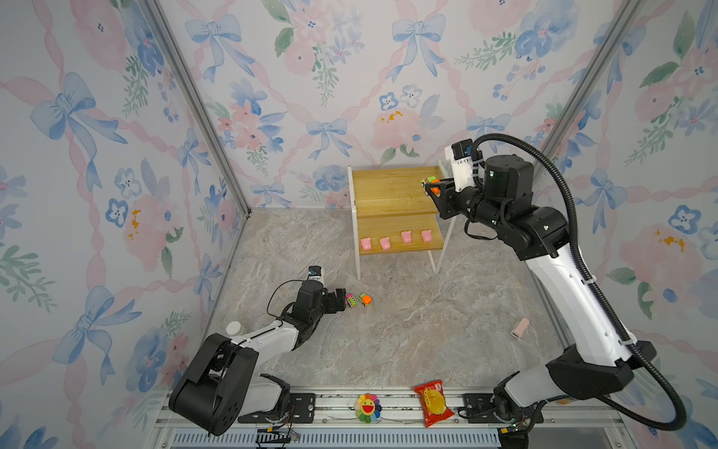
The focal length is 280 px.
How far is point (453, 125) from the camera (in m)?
0.97
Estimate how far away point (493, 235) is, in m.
1.14
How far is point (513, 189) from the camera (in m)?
0.43
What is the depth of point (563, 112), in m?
0.91
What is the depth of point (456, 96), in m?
0.89
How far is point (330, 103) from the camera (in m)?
0.91
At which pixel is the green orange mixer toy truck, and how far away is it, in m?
(366, 299), 0.933 m
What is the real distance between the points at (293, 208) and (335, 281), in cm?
43.2
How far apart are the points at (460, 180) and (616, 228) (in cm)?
55.0
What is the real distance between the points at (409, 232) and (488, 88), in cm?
51.1
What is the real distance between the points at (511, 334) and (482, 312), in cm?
10.2
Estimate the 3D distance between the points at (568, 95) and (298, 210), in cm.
104.8
